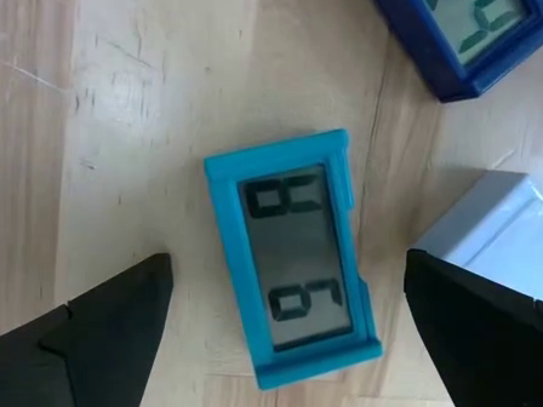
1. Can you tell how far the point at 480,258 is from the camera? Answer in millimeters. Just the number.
106
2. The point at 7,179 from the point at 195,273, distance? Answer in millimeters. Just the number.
54
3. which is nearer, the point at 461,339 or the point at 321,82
point at 461,339
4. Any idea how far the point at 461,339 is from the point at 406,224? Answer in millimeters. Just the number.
41
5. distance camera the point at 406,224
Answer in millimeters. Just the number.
118
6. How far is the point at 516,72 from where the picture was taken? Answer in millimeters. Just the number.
116
